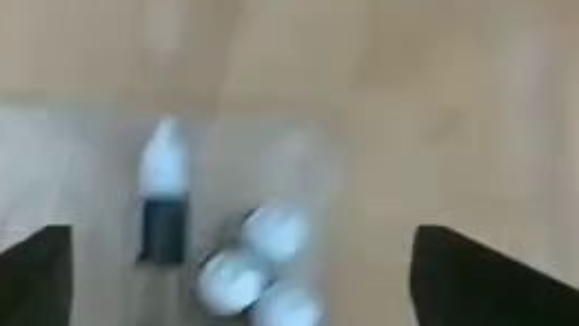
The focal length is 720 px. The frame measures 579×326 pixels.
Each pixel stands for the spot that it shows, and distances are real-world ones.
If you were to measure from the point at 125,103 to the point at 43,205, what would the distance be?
0.048 m

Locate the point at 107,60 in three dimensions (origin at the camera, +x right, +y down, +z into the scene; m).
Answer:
(-0.068, -0.038, 0.259)

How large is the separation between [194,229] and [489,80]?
13.7cm

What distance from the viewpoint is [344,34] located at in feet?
0.959

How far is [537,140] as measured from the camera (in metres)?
0.311

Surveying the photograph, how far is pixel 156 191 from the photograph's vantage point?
245 mm

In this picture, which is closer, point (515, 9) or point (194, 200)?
point (194, 200)

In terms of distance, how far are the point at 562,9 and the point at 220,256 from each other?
0.192 meters

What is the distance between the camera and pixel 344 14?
0.964 feet

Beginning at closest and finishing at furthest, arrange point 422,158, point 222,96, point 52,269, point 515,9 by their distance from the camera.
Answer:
point 52,269
point 222,96
point 422,158
point 515,9

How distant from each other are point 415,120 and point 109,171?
12.2cm

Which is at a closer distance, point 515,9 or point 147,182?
point 147,182

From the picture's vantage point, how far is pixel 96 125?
0.254 meters

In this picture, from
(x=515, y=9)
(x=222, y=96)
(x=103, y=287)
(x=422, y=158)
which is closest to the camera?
(x=103, y=287)

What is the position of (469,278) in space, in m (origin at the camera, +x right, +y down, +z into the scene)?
(0.021, 0.014, 0.093)

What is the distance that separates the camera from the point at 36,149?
24.6cm

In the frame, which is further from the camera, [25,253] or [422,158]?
[422,158]

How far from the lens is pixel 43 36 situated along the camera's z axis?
0.253 metres

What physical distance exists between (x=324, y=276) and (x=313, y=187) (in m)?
0.033

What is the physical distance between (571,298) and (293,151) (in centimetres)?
19.4

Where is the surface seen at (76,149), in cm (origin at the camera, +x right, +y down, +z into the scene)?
(-7.7, -0.5, 25.0)

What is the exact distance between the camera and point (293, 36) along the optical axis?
0.935 feet

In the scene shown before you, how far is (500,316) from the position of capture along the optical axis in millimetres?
87
